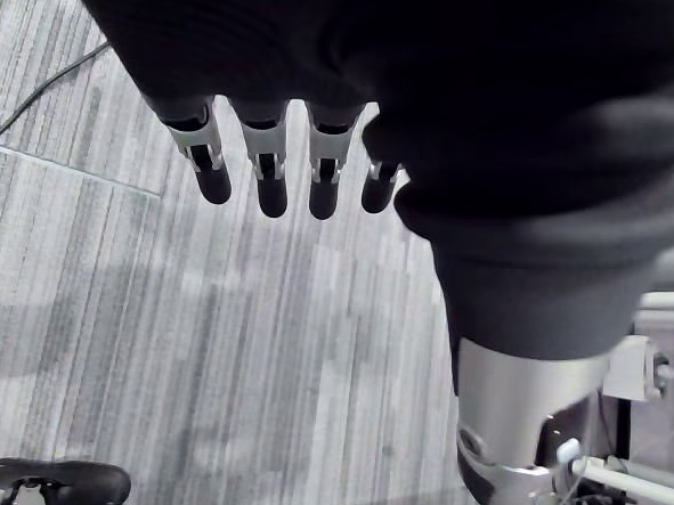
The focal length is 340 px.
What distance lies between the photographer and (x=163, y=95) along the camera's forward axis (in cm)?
8.3

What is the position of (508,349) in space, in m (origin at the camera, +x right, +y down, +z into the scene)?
(0.050, 0.028, 0.098)

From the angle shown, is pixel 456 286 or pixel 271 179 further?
pixel 271 179

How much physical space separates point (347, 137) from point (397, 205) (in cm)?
5.9

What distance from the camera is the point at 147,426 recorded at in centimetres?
56.0

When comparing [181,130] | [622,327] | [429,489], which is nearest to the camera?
[622,327]

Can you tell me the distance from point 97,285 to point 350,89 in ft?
2.003

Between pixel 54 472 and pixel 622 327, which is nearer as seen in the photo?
pixel 622 327

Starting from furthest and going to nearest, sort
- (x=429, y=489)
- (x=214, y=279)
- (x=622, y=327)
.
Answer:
(x=429, y=489), (x=214, y=279), (x=622, y=327)

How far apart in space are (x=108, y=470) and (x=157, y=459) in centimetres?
7.6

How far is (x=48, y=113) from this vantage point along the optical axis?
1.699ft

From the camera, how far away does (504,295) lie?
87 millimetres

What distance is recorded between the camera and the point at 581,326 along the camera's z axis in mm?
87

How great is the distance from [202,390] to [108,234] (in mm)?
313

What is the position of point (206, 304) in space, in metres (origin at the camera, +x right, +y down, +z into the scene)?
(-0.244, 0.097, 0.632)

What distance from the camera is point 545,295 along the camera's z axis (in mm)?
83

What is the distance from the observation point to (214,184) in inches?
6.06

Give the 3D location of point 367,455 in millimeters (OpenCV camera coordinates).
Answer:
(75, 507, 838)

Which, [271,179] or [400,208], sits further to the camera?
[271,179]

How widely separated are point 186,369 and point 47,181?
1.205 ft

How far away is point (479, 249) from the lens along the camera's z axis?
0.198ft

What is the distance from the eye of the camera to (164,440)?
57.4cm

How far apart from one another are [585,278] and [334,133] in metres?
0.085
